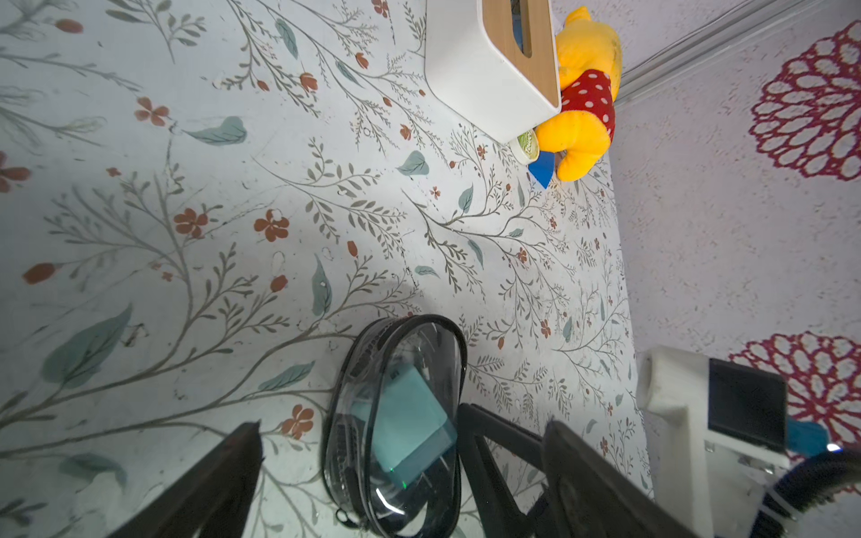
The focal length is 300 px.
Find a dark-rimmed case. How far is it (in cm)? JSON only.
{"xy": [396, 418], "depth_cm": 14.4}
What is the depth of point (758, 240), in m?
0.438
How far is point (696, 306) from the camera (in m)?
0.478
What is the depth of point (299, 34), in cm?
18.8
